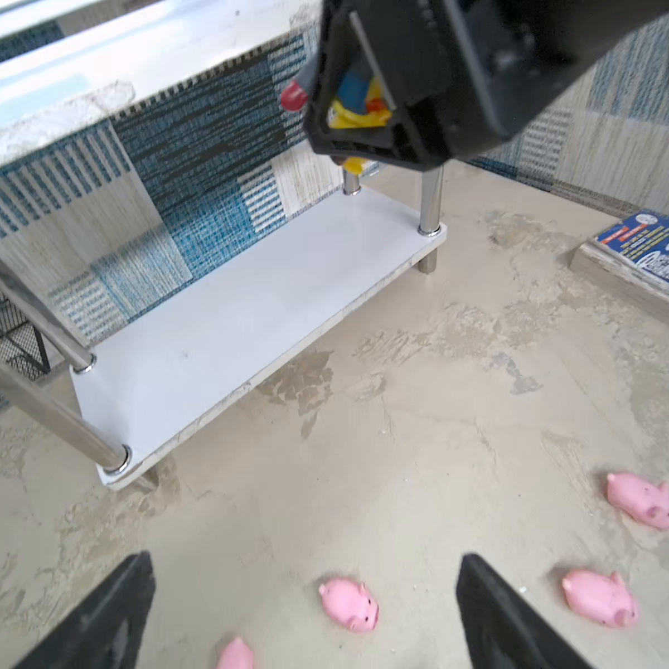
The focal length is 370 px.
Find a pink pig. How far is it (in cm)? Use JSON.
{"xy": [349, 605], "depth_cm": 30.3}
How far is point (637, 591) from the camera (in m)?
0.292
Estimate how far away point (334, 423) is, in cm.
43.4
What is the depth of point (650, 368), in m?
0.398
